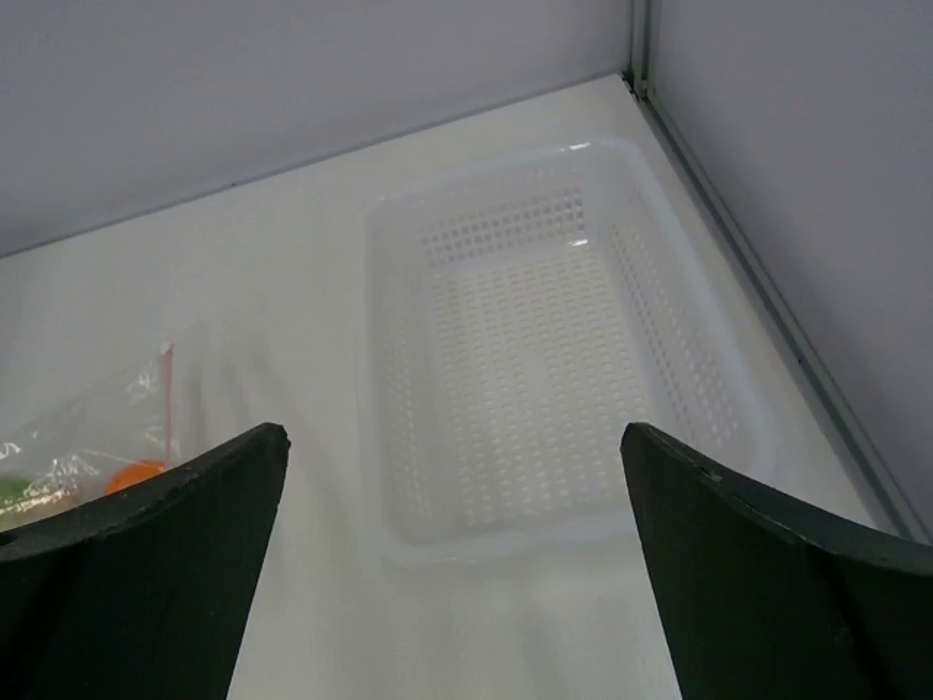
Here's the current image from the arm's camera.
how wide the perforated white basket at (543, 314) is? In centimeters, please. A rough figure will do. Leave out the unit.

27

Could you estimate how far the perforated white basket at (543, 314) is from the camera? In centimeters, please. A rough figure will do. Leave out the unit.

55

